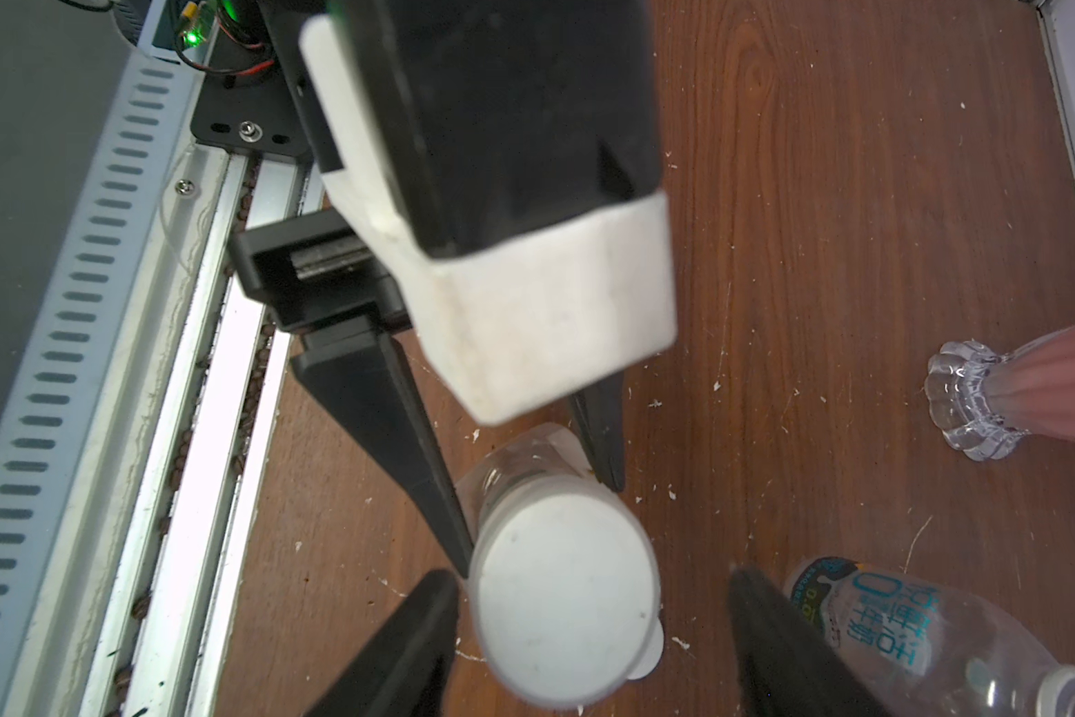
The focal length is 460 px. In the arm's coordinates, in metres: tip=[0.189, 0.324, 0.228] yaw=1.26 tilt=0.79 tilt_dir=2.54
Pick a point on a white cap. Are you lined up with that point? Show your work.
White cap: pixel (563, 570)
Going straight down, the gripper lands at: (570, 589)
Gap right in the image ≈ -0.002 m
Gap up in the image ≈ 0.003 m
Image right, in the arm's axes = (cos(yaw), sin(yaw)) = (cos(1.26), sin(1.26)) = (0.306, 0.952)
Image up, in the arm's axes = (-sin(yaw), cos(yaw)) = (-0.952, 0.306)
Move = gap right × image right + gap up × image up = -0.002 × (0.306, 0.952) + 0.003 × (-0.952, 0.306) = (-0.003, -0.001) m
Goal = tip + move = (0.189, 0.324) + (-0.003, -0.001) = (0.186, 0.323) m
Distance to move = √((-0.003)² + (-0.001)²) = 0.003 m
Lined up (within 0.02 m)? 0.003 < 0.02, so yes
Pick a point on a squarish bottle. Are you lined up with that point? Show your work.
Squarish bottle: pixel (963, 676)
Going straight down, the gripper lands at: (570, 589)
Gap right in the image ≈ 0.200 m
Gap up in the image ≈ -0.056 m
Image right, in the arm's axes = (cos(yaw), sin(yaw)) = (cos(1.26), sin(1.26)) = (0.306, 0.952)
Image up, in the arm's axes = (-sin(yaw), cos(yaw)) = (-0.952, 0.306)
Move = gap right × image right + gap up × image up = 0.200 × (0.306, 0.952) + (-0.056) × (-0.952, 0.306) = (0.115, 0.173) m
Goal = tip + move = (0.189, 0.324) + (0.115, 0.173) = (0.304, 0.497) m
Distance to move = √(0.115² + 0.173²) = 0.208 m
Lined up (within 0.02 m)? 0.208 ≥ 0.02, so no
